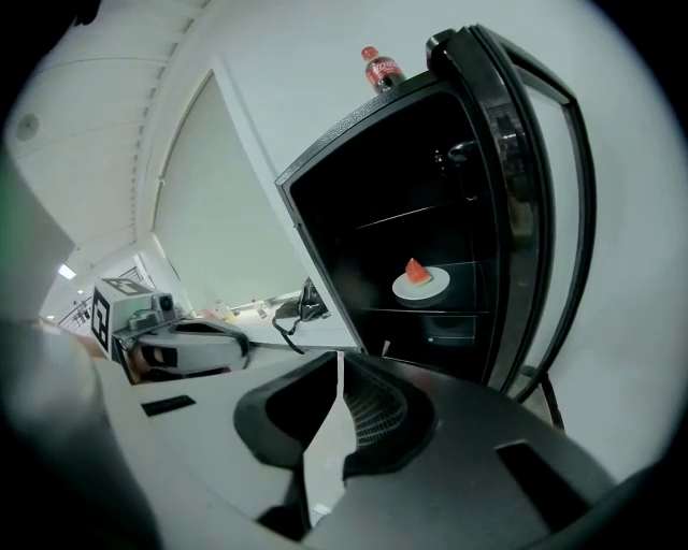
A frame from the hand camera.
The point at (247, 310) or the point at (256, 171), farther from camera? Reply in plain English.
Farther: the point at (247, 310)

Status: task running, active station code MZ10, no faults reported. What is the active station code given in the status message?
The active station code is MZ10.

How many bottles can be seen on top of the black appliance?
There is one bottle on top of the appliance.

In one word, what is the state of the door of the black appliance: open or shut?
Open

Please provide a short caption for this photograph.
Watermelon on a white plate in a black refrigerator

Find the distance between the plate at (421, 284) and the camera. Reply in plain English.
42.0 centimeters, roughly.

